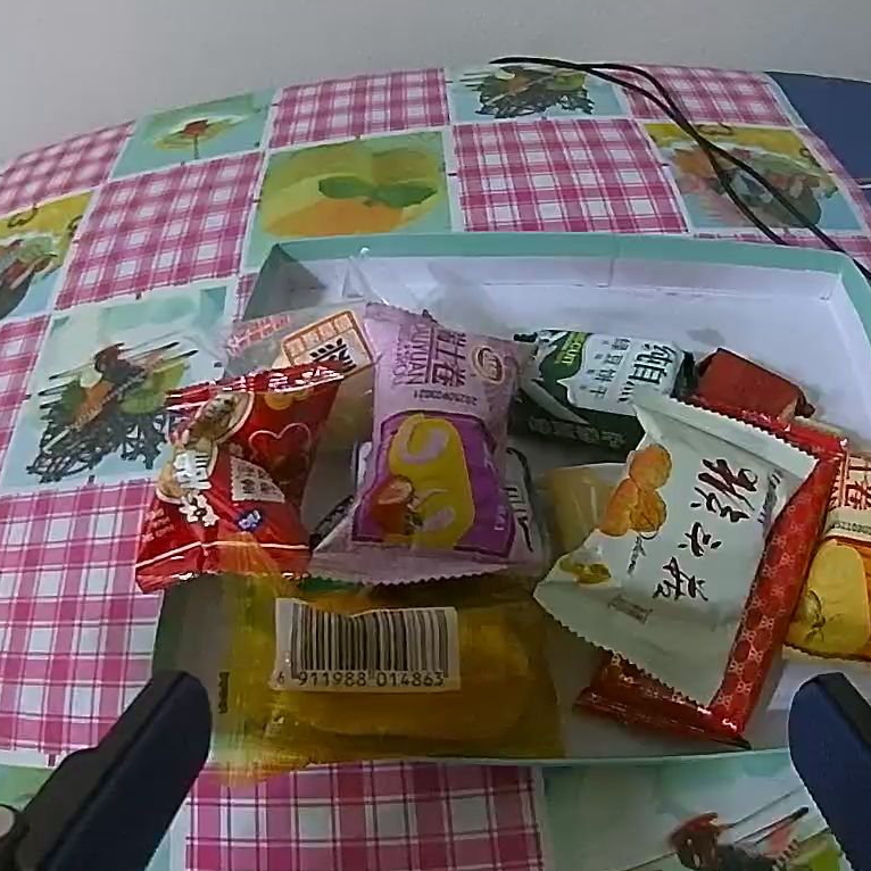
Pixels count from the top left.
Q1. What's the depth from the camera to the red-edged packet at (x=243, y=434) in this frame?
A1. About 21.8 centimeters from the camera.

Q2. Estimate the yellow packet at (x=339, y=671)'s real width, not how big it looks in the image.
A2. I'd put it at 4.9 centimeters.

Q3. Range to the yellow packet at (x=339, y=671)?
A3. Roughly 17.2 centimeters from the viewpoint.

